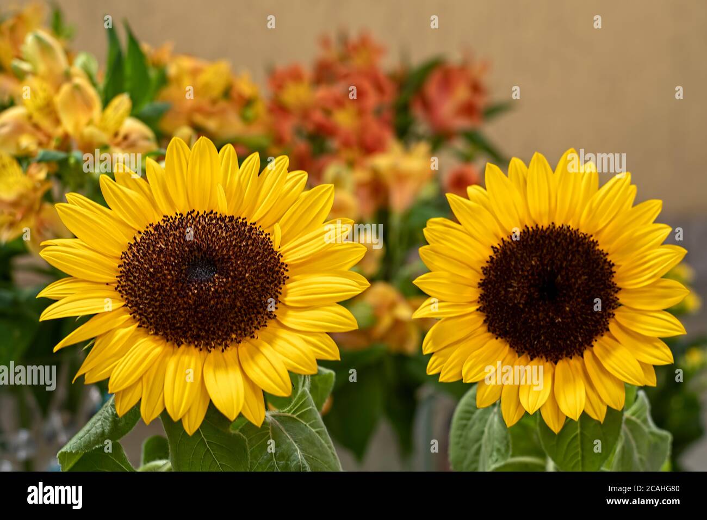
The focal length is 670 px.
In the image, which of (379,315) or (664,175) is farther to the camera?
(664,175)

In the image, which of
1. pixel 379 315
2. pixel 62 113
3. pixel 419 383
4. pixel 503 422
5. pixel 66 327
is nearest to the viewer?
pixel 503 422

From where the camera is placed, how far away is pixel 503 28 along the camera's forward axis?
105 centimetres

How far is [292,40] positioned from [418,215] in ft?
1.97

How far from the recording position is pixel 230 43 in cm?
94

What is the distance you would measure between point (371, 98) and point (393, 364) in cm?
19

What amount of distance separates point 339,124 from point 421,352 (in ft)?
0.57

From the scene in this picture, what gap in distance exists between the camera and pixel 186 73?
0.37 m

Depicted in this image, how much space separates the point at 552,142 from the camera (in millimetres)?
1158

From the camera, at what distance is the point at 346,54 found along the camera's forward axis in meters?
0.56

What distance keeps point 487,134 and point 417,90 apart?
0.57 metres

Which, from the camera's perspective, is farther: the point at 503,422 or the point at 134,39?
the point at 134,39

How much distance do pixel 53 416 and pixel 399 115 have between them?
14.1 inches

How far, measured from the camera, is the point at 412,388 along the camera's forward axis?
470 millimetres

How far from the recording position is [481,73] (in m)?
0.57

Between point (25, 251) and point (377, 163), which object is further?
point (377, 163)

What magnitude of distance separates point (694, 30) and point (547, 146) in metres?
0.31

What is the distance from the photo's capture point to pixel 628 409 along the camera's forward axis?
0.71 ft

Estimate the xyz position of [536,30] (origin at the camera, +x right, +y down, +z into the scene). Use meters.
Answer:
(0.29, -0.36, 1.06)

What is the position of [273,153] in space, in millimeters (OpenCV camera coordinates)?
(-53, -70, 440)

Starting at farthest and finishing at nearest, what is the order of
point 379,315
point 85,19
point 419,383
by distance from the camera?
1. point 85,19
2. point 419,383
3. point 379,315

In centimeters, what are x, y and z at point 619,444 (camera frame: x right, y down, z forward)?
(9, 6, 22)

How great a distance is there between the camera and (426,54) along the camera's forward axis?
1.04m
